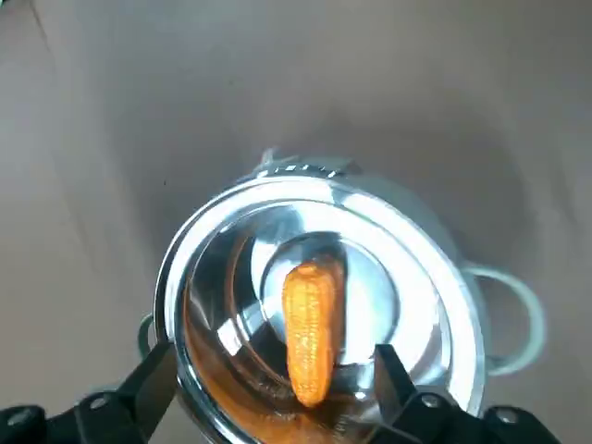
For this image, determine the depth of the corn. I need it in mm. Digits only.
=> 294
What's the real length of the corn, longest dimension, in mm? Digits only.
=> 129
